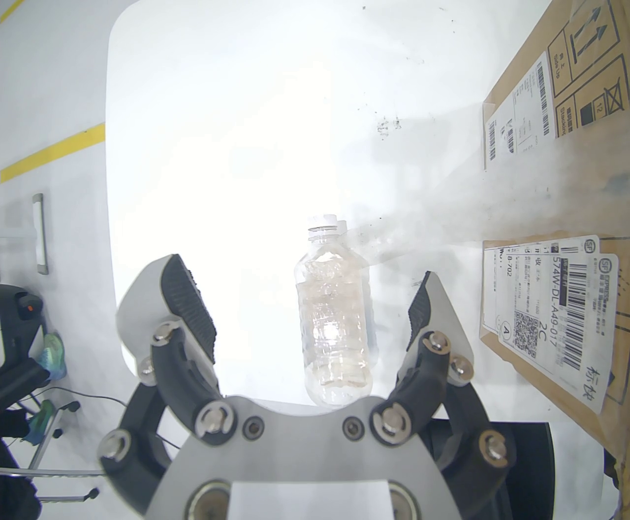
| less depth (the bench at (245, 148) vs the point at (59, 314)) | the bench at (245, 148) |
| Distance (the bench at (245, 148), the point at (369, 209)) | 165 mm |
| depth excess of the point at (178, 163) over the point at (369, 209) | 55 mm |
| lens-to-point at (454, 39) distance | 217 mm |
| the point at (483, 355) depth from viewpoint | 231 mm |
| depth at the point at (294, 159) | 268 mm |
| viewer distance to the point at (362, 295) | 259 mm |
